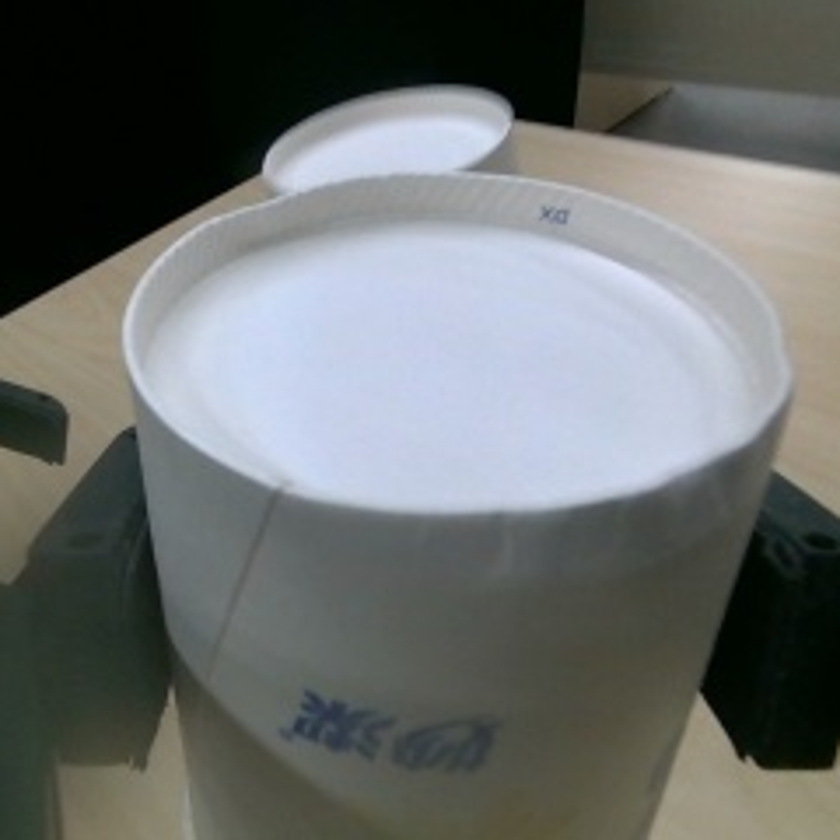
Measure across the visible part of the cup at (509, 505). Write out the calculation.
Actual size ≈ 5.0 cm
Opposite edges: (152, 505), (757, 505)
Apparent size = 757 − 152 = 605 px
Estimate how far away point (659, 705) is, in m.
0.068
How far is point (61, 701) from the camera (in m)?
0.072
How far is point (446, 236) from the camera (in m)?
0.089
